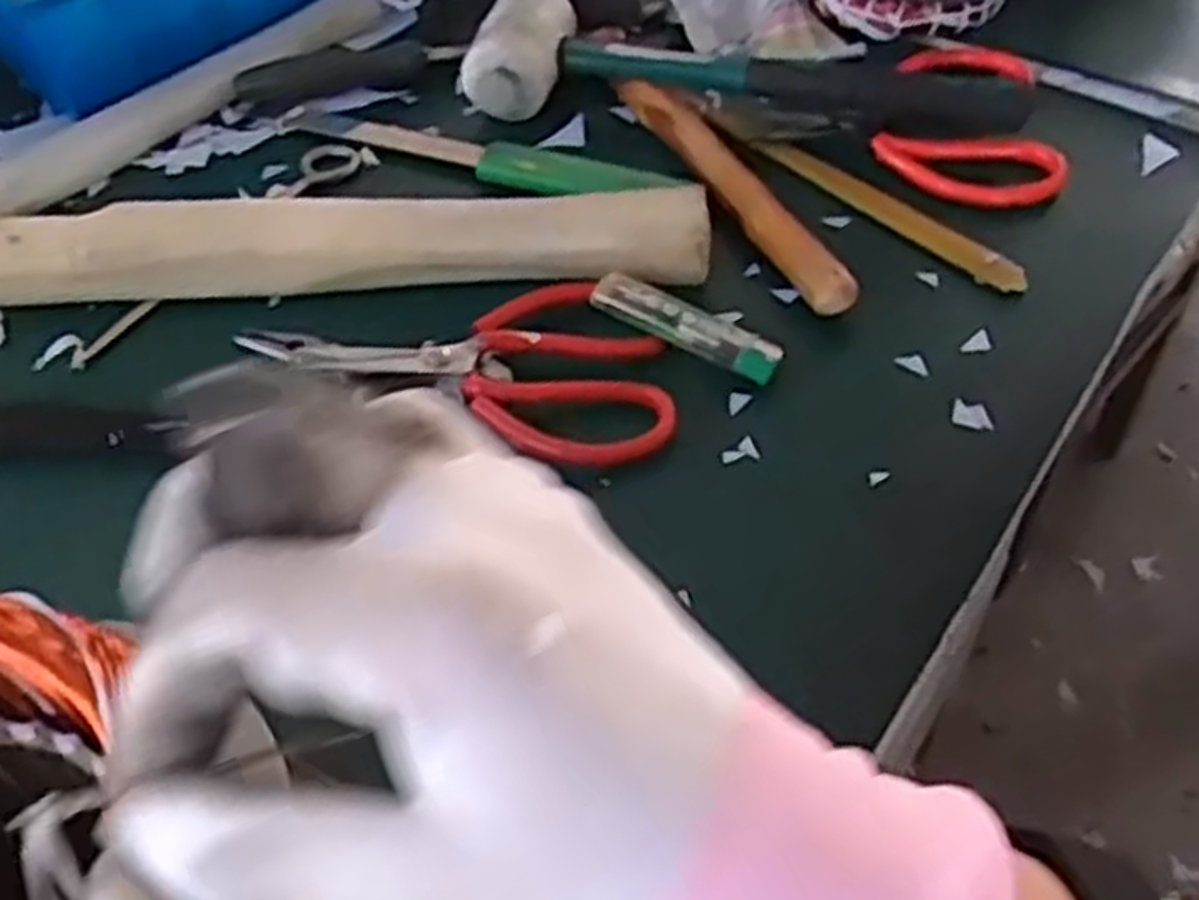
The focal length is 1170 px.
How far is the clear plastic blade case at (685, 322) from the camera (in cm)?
50.5
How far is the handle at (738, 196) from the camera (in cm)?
57.5
